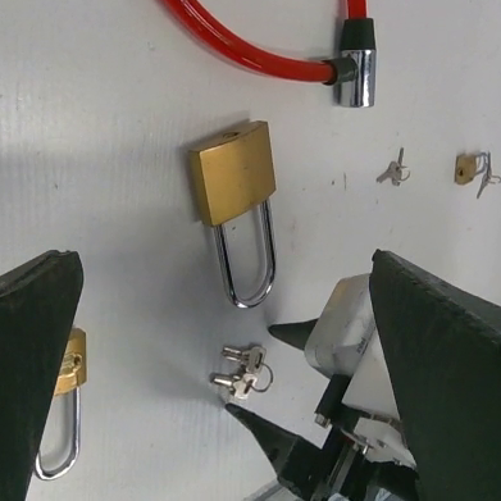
the large brass padlock located at x=232, y=174 forward separation from the gripper tips along the approach axis:
0.11 metres
